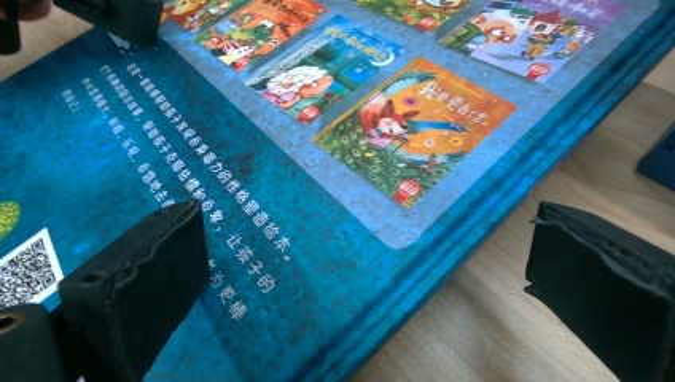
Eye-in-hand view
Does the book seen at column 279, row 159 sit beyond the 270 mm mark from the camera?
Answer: No.
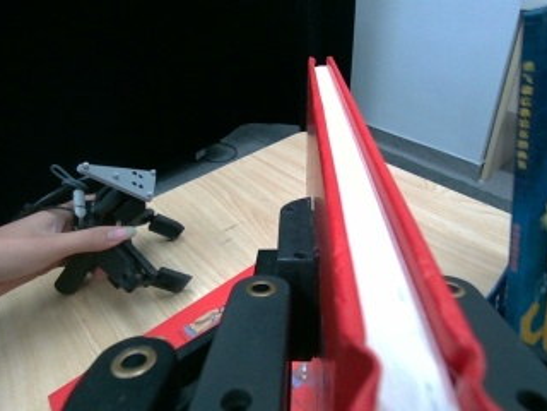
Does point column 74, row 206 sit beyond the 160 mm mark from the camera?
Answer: Yes.
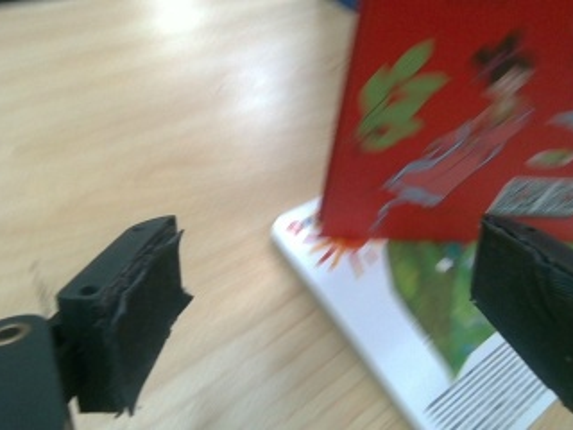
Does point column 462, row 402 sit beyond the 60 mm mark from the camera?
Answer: Yes.
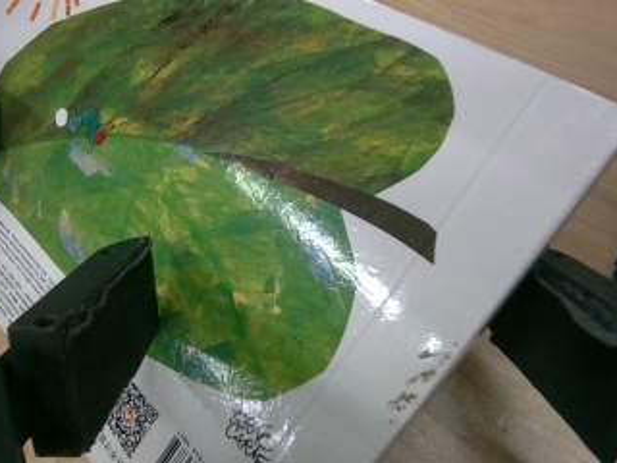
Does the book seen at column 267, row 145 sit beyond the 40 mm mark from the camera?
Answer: Yes.
